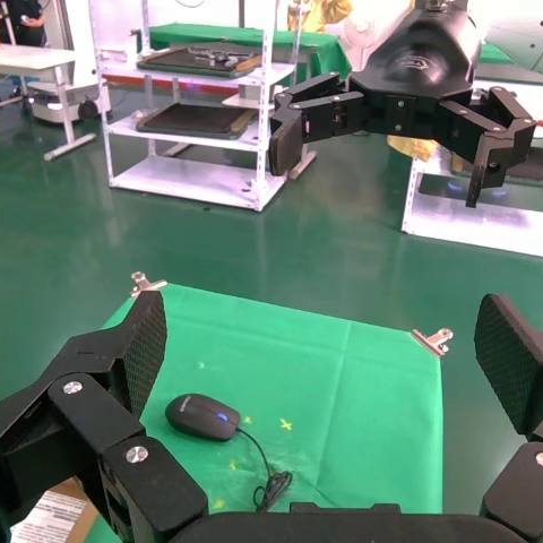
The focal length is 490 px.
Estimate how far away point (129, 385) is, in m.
0.12
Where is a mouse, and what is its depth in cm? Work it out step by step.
Location: (201, 417)
Edge pixels: (167, 405), (237, 428)
Span in the image = √((237 − 167)² + (428 − 405)²) = 74 px
Actual span ≈ 10.1 cm
Distance = focal length × actual span / span in the image = 490 × 10.1 / 74 = 66.9 cm
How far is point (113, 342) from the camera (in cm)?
12.5
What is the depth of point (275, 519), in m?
0.07
